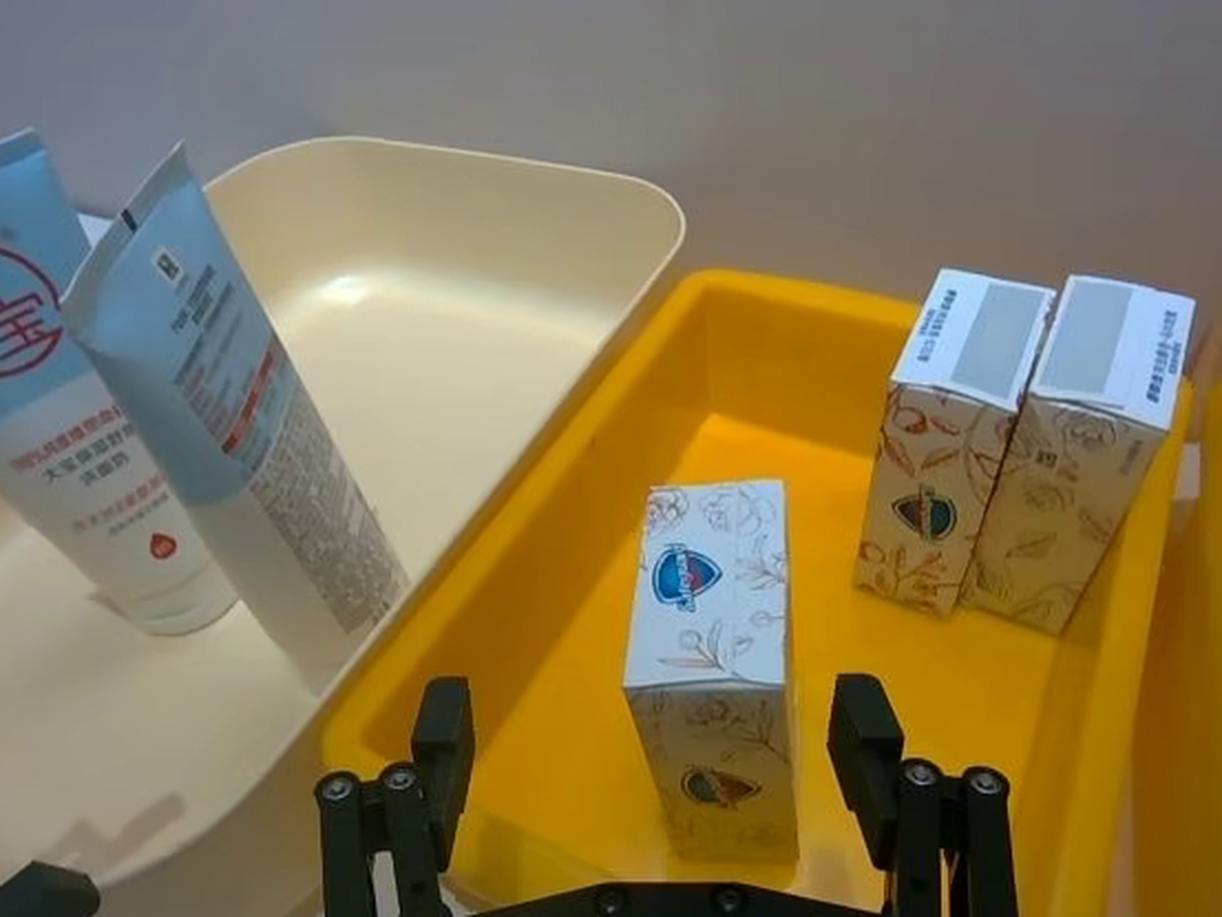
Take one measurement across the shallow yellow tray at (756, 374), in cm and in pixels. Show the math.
Actual size ≈ 18.0 cm
Edge pixels: (464, 541), (1131, 717)
Size in pixels = √((1131 - 464)² + (717 - 541)²) = 690 px
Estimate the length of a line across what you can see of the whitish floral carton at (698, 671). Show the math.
Actual size ≈ 3.5 cm
Edge pixels: (626, 674), (787, 669)
Size in pixels = √((787 - 626)² + (674 - 669)²) = 161 px
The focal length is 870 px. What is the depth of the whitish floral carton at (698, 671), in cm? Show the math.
Depth = focal length · actual size / size in pixels = 870 · 3.5 / 161 = 18.9 cm
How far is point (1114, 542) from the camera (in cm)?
25.0
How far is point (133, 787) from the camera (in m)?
0.304
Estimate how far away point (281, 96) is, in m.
0.455
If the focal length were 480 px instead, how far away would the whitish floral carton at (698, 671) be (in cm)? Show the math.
Depth = focal length · actual size / size in pixels = 480 · 3.5 / 161 = 10.4 cm
